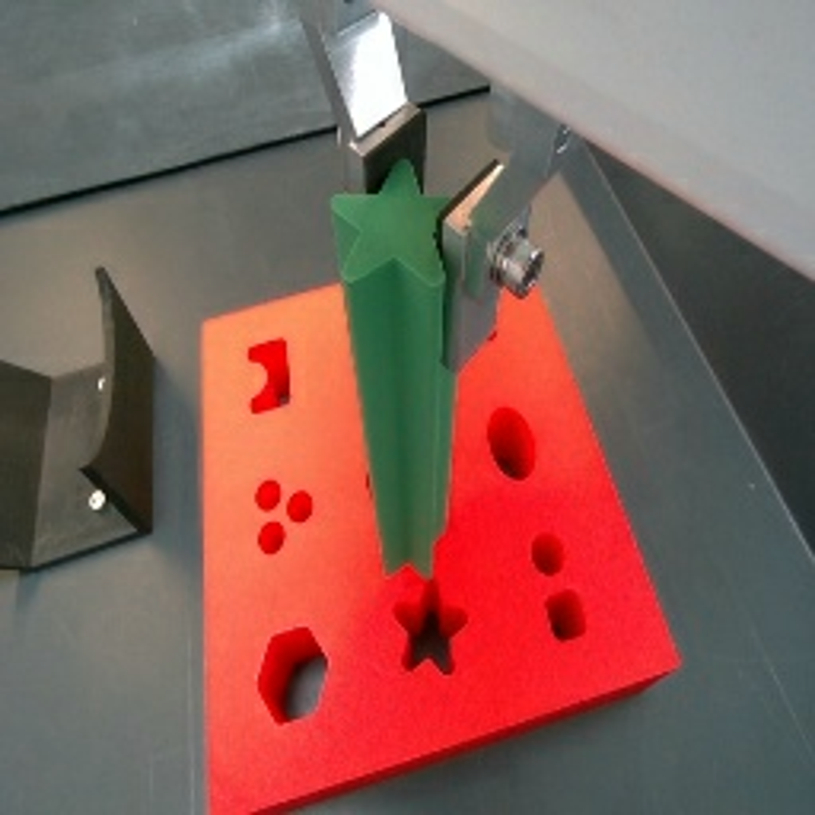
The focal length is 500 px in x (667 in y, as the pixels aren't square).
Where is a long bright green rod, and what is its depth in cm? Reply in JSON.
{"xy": [399, 415], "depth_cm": 16.9}
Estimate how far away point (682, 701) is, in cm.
27.7
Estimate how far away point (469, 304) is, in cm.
13.0
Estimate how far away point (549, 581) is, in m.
0.26
